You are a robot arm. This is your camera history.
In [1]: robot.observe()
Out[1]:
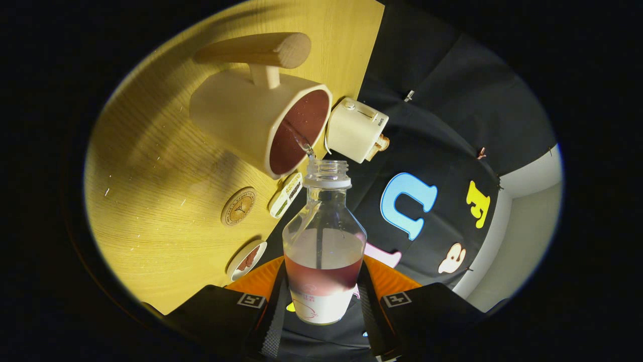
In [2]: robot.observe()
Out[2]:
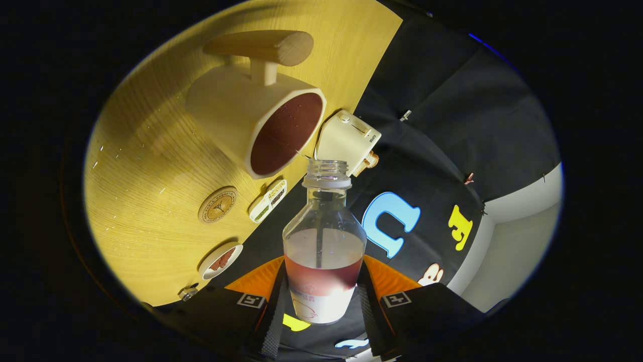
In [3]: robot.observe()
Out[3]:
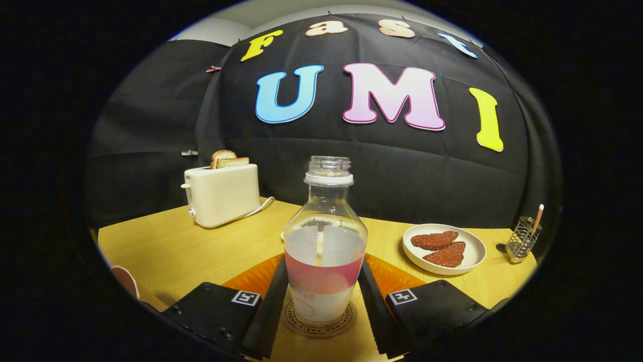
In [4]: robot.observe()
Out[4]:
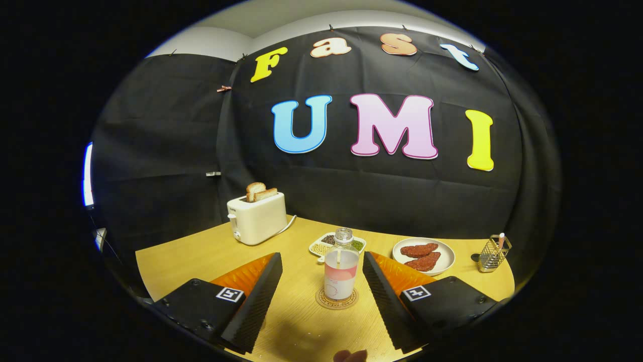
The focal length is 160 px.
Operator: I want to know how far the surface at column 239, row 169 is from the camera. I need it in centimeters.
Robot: 96.4 cm.
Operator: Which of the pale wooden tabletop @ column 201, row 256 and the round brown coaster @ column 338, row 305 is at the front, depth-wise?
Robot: The round brown coaster.
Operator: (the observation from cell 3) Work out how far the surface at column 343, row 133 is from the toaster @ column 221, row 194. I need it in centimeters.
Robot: 42.3 cm.
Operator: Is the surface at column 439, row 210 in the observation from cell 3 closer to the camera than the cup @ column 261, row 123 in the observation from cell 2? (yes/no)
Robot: No.
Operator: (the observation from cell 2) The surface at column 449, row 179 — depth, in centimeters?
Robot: 96.0 cm.
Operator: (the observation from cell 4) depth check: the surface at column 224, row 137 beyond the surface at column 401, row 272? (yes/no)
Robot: Yes.
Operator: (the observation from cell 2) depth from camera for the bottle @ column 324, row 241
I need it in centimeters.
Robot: 9.4 cm.
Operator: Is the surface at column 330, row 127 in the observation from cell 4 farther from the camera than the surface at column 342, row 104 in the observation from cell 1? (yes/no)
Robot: Yes.
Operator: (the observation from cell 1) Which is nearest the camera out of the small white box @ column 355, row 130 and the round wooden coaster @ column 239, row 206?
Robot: The round wooden coaster.
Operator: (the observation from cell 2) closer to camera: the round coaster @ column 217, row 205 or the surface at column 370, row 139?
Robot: The round coaster @ column 217, row 205.
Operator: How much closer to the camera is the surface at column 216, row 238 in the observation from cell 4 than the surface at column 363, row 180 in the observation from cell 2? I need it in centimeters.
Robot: 30.3 cm.
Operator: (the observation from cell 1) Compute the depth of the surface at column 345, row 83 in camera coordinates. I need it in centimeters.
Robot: 40.0 cm.
